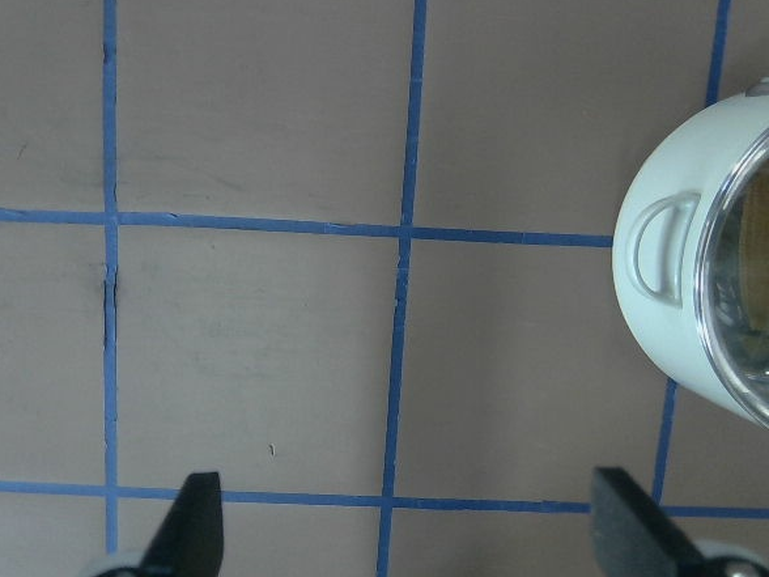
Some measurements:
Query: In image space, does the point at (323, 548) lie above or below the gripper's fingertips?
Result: Below
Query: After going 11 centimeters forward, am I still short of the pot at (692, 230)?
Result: Yes
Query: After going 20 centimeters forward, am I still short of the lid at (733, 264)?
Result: Yes
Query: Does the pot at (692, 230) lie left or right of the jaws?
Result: Right
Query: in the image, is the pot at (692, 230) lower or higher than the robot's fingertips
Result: Higher
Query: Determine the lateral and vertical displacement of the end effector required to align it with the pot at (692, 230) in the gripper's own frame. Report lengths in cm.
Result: 20.2 centimeters right, 5.6 centimeters up
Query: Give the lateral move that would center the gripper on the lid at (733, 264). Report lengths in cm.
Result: 29.1 centimeters right
